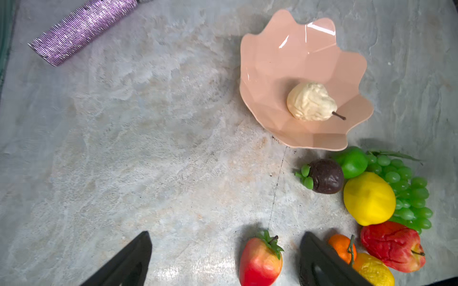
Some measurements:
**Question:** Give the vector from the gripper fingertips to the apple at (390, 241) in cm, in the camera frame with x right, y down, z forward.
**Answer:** (26.5, 9.0, 16.2)

